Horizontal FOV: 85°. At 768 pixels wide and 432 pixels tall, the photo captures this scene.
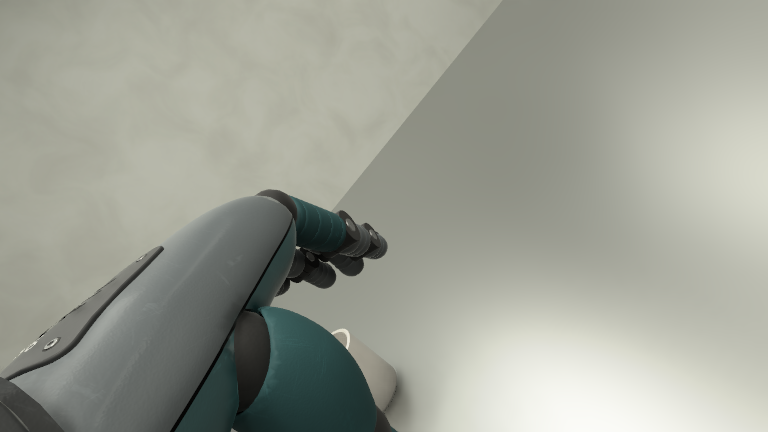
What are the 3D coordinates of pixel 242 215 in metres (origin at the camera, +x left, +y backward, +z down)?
(0.040, -0.118, 0.000)

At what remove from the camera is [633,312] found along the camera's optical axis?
12.11 inches

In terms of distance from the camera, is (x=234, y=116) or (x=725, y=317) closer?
(x=725, y=317)

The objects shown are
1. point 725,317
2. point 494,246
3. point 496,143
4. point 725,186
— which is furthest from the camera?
point 496,143

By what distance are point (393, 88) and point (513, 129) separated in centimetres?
314.4

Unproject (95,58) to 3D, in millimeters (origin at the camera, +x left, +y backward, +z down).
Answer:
(1896, -2780, -1035)

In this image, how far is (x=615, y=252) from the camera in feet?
1.166

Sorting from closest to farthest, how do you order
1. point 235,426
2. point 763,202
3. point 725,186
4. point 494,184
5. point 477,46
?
point 235,426, point 763,202, point 725,186, point 494,184, point 477,46

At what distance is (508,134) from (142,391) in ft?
2.134

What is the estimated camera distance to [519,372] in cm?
34.5

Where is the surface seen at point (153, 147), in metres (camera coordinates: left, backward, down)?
(1.600, -2.936, -0.475)

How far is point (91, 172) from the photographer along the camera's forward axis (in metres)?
2.798

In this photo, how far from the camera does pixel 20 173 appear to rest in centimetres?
264.9

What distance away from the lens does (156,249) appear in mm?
105

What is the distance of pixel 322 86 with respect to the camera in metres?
3.396

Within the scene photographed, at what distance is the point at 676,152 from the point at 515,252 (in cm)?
17.1

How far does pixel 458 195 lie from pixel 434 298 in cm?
19.6

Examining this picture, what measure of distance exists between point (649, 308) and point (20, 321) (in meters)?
3.498

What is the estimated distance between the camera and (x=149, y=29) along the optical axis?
2.897 meters

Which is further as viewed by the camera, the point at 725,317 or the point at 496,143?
the point at 496,143

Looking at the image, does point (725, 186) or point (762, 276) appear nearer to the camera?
point (762, 276)

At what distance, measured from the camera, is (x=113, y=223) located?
9.383ft

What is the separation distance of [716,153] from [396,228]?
18.32 inches
